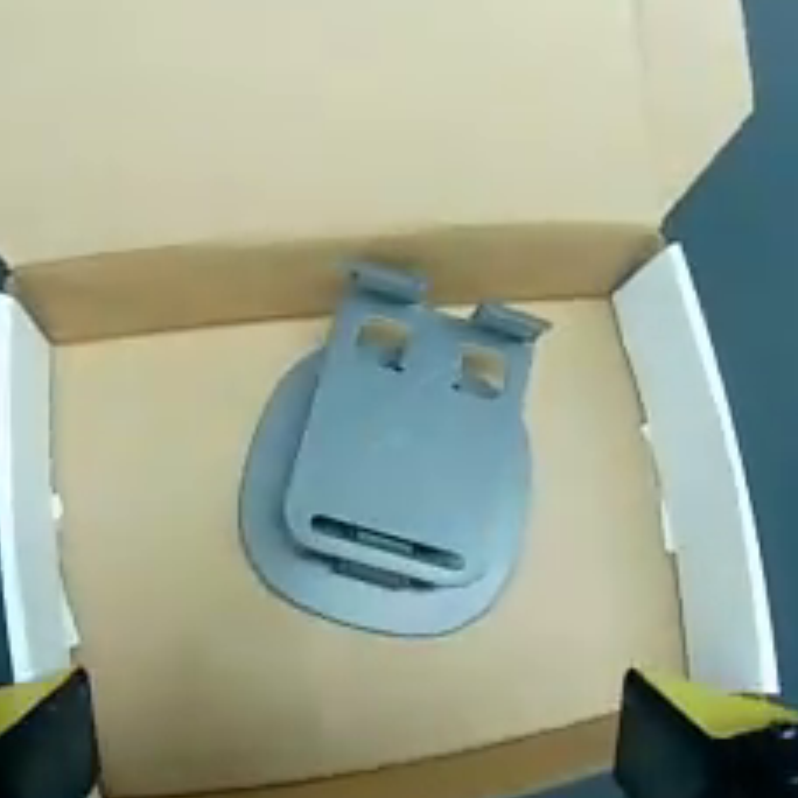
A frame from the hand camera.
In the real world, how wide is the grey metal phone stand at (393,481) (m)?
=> Best guess: 0.082 metres.
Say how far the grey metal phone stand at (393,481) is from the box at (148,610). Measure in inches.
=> Best guess: 3.1 inches.
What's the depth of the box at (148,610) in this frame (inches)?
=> Roughly 8.0 inches from the viewpoint.
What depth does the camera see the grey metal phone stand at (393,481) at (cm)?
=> Looks like 20.6 centimetres.
